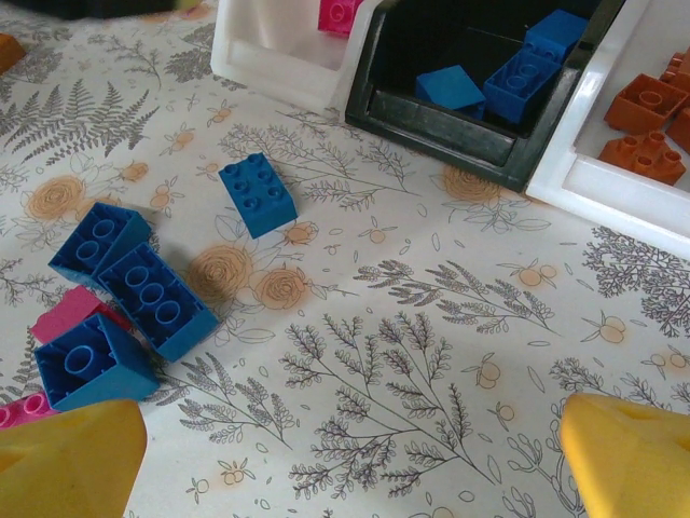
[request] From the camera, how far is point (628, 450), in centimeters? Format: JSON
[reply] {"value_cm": 7.4}
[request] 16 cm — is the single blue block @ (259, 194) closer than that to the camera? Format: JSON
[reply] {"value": false}
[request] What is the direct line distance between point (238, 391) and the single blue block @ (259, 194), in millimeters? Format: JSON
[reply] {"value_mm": 114}
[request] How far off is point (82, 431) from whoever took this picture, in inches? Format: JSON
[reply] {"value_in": 3.0}
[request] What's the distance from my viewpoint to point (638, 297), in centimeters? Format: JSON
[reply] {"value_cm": 22.1}
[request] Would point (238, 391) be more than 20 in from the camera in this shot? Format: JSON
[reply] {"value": false}
